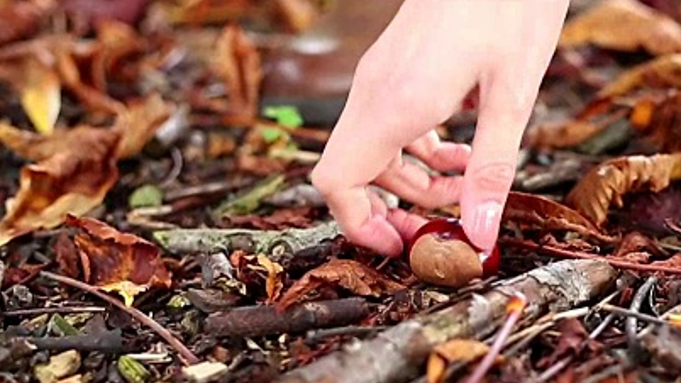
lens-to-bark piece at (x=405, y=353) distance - 0.62 m.
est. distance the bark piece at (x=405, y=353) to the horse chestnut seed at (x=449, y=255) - 0.06 m.
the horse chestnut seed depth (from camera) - 0.66 m.
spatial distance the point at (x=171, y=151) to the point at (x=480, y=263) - 0.27 m.
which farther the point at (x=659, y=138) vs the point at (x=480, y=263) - The point at (x=659, y=138).
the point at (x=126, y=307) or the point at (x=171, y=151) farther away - The point at (x=171, y=151).
